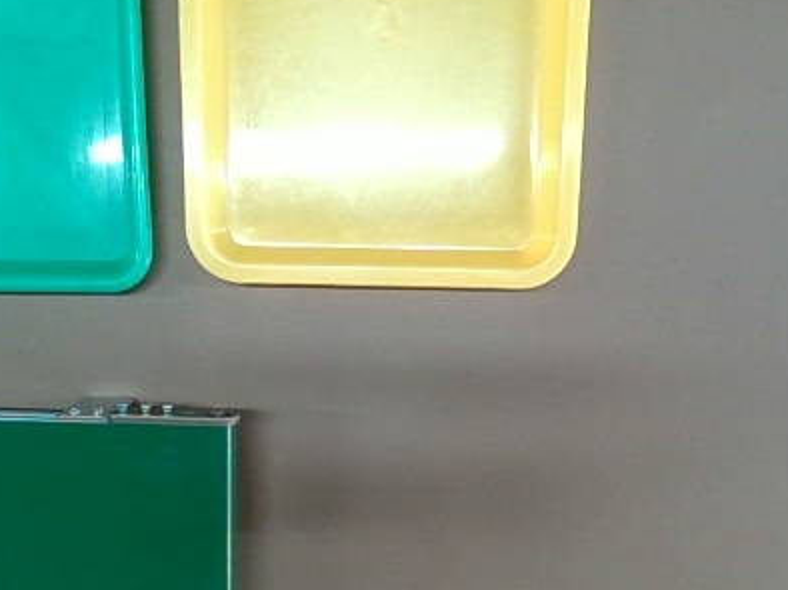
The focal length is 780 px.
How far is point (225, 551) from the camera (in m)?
0.52
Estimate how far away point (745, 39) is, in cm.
53.2
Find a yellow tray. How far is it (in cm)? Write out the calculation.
Position in the image: (383, 65)
Opposite edges: (185, 97), (583, 97)
Size in the image = 583 - 185 = 398 px
Actual size: about 26.3 cm
Depth = focal length * actual size / size in the image = 780 * 26.3 / 398 = 51.5 cm
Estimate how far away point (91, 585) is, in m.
0.52
